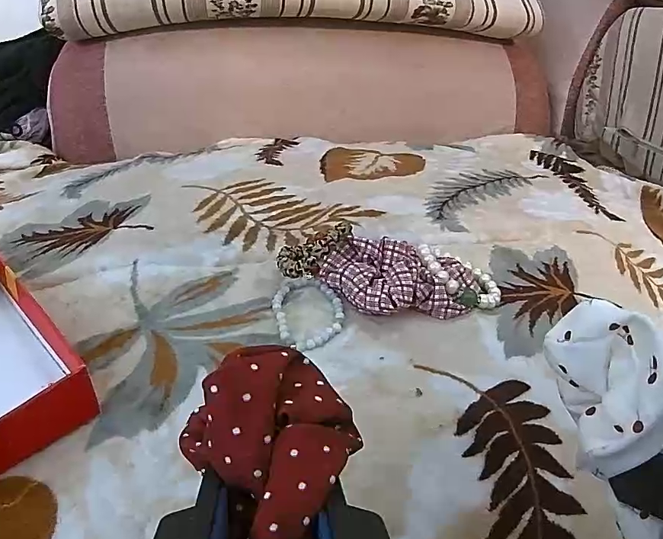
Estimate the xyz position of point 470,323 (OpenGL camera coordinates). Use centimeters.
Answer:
(8.8, -3.2, -28.6)

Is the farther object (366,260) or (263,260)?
(263,260)

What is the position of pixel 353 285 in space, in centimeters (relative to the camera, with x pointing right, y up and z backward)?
(1.4, -1.0, -28.9)

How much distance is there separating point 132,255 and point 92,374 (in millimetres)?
122

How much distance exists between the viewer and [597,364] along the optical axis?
0.405ft

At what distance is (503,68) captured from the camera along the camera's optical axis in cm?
69.4

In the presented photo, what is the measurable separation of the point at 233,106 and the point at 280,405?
586 mm

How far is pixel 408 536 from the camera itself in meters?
0.157

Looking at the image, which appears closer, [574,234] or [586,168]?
[574,234]

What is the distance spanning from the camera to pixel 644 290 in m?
0.342

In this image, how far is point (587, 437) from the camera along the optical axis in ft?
0.388

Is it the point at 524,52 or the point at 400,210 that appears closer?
the point at 400,210

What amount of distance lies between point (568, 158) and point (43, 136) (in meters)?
0.795

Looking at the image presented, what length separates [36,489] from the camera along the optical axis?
153 mm

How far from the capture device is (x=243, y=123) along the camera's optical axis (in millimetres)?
625

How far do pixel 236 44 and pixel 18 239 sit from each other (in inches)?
15.74

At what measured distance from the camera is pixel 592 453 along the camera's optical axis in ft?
0.375

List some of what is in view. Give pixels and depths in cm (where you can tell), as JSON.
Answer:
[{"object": "pearl bracelet", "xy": [459, 287]}, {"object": "leopard-print band", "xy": [312, 250]}, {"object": "red scarf", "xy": [275, 444], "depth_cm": 9.8}]
